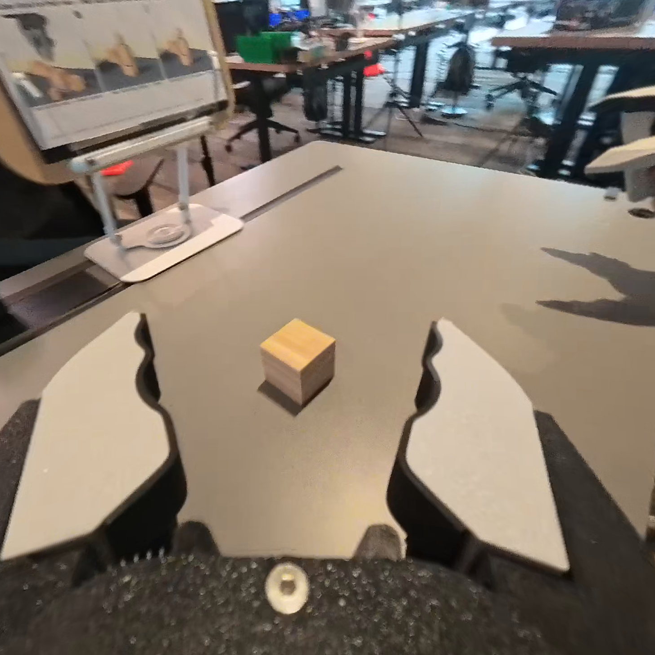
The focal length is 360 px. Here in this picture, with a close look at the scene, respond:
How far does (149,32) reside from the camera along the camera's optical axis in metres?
0.44

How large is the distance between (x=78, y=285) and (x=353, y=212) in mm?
452

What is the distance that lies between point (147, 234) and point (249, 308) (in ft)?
0.87

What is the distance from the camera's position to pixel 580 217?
2.033 ft

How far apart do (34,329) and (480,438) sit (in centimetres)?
52.4

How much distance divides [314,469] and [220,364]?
15.5 centimetres

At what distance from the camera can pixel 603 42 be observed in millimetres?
1379

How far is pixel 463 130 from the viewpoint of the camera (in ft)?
11.45

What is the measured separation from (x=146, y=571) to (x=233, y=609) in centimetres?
1.4

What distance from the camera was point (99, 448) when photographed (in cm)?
6.7

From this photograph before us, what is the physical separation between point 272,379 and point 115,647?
0.32 meters

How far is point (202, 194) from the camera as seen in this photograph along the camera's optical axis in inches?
28.42

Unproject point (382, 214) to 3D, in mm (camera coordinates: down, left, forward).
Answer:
(-192, -91, 641)

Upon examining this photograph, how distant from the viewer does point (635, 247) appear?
1.811 feet

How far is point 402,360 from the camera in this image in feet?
1.28

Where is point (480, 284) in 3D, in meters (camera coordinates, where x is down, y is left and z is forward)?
(-0.054, -0.193, 0.489)

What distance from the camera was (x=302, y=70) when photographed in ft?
7.09

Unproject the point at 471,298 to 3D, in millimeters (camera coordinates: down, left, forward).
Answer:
(-35, -174, 468)
